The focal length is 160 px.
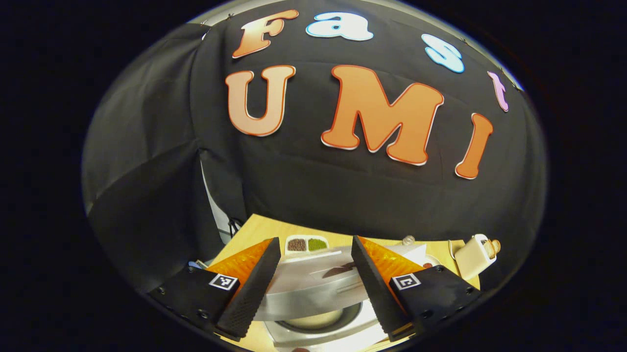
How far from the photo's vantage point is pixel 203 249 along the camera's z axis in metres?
0.71

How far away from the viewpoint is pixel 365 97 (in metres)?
0.35

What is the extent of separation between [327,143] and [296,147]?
0.360ft

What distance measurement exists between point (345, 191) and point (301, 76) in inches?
17.39

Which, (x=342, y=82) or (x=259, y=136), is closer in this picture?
(x=342, y=82)

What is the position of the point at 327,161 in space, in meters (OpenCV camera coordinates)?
(0.046, -0.057, 0.483)

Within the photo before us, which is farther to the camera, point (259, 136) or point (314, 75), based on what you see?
point (259, 136)

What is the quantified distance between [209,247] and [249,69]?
112.9 cm

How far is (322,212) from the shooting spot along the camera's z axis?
0.59 m

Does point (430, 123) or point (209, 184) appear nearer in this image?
point (430, 123)

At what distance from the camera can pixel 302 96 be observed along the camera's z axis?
402mm

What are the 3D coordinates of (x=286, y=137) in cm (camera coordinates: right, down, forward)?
(-8.6, -15.0, 48.7)

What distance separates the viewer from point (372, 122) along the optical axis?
38.5 centimetres

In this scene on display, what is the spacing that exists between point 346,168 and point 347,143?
0.09 m

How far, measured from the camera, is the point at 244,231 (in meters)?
0.56

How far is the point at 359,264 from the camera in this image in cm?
11.0

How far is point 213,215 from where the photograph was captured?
2.723ft

